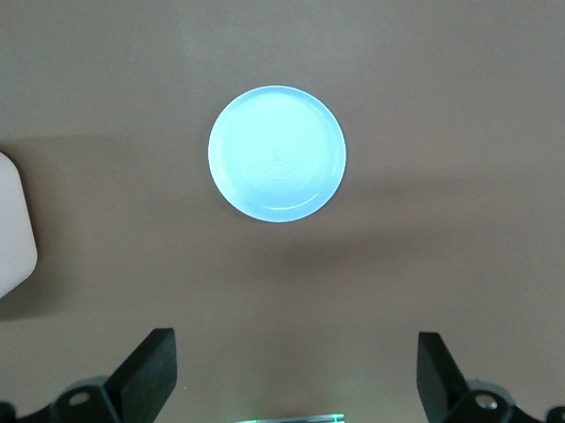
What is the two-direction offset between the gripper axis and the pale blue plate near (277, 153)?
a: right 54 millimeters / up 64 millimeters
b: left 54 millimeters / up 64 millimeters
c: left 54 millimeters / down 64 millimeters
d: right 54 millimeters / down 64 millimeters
b
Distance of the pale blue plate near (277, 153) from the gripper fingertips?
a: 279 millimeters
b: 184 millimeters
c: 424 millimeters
c
